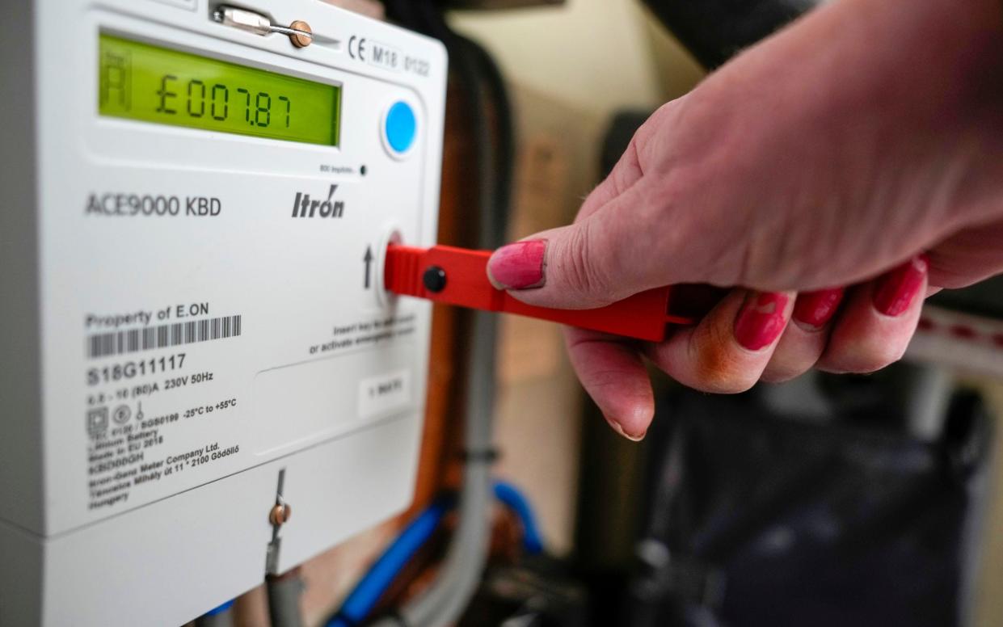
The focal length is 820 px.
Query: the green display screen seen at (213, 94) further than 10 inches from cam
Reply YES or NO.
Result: NO
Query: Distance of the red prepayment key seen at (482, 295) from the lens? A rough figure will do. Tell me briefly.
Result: About 7 inches.
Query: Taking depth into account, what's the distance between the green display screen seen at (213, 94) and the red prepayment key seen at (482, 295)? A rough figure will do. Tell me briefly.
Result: Best guess: 3 inches.
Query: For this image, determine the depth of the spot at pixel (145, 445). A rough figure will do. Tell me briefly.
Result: About 6 inches.
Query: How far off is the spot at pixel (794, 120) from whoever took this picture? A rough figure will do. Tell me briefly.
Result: 5 inches from the camera.
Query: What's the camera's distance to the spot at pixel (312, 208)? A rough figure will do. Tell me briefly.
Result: Looks like 7 inches.
